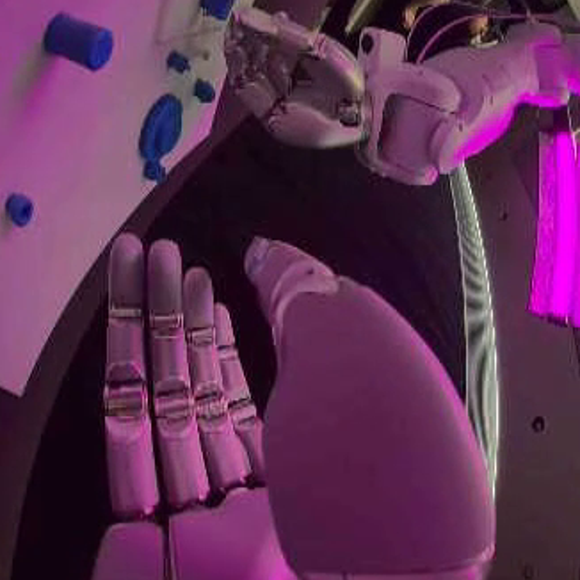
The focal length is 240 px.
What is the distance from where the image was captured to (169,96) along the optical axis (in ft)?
0.671

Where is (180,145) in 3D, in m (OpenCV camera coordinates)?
(-0.150, -0.168, 0.302)

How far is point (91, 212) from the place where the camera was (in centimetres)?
17.8

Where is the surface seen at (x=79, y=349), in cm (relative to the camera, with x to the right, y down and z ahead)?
(-28.5, 5.1, 24.6)

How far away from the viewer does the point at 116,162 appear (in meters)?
0.184

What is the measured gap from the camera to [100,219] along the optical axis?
7.77 inches

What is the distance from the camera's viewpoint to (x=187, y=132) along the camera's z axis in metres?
0.303

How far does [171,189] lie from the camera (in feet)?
1.204

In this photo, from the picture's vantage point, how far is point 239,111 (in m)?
0.471

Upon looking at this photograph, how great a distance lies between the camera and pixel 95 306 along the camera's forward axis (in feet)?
0.847

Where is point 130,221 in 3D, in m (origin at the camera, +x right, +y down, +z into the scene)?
(-0.204, -0.079, 0.271)

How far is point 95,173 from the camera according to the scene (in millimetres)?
160
